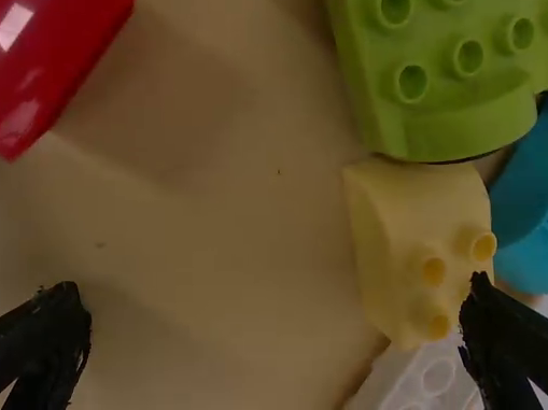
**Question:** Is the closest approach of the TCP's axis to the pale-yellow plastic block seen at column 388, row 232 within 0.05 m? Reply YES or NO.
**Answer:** YES

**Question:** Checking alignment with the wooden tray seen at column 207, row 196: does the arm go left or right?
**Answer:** Left

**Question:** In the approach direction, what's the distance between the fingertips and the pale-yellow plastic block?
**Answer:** Approximately 0.013 m

